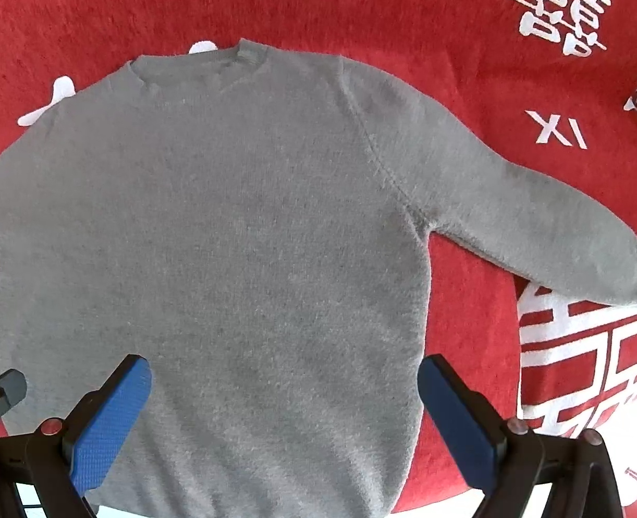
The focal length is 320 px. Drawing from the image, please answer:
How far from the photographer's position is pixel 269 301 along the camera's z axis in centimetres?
22.6

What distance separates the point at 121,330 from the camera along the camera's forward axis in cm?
21.2

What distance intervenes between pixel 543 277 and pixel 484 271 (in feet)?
0.277

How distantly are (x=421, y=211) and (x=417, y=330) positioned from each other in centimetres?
9.5

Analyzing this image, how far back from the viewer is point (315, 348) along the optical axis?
0.220 meters

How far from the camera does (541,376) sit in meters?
0.256

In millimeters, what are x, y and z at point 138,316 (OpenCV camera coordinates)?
(-137, 44, 215)

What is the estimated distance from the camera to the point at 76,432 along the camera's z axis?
2.18 inches

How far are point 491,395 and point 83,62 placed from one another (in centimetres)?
57.3

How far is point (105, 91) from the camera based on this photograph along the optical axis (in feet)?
0.901

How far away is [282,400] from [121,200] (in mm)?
213

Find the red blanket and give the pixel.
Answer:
(499,15)

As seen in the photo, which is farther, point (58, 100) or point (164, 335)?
point (58, 100)

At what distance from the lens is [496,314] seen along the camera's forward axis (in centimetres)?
25.3

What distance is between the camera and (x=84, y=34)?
0.226 meters

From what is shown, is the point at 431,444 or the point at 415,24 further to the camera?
the point at 415,24

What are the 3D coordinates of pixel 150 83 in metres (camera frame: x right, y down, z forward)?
(-0.179, -0.197, 0.281)
